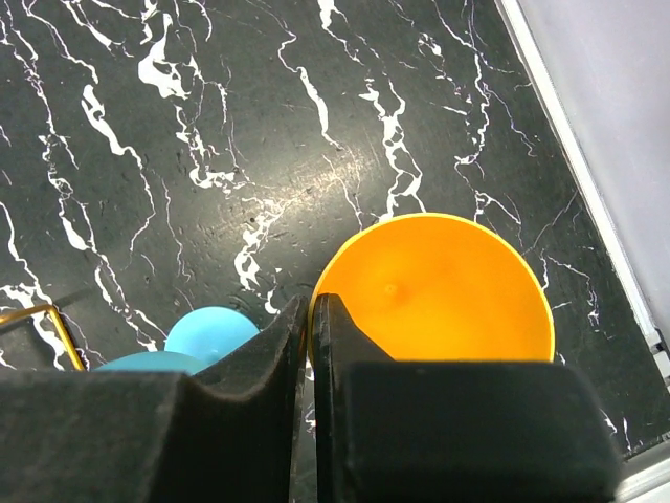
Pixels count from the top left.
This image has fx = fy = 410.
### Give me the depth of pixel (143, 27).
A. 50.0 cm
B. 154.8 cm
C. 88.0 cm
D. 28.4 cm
D

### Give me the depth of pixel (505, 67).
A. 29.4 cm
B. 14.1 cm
A

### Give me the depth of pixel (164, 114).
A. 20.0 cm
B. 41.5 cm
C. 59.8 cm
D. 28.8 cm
D

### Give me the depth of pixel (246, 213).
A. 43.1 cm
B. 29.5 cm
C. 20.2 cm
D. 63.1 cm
B

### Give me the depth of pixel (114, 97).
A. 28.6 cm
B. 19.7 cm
A

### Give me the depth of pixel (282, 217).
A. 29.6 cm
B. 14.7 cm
A

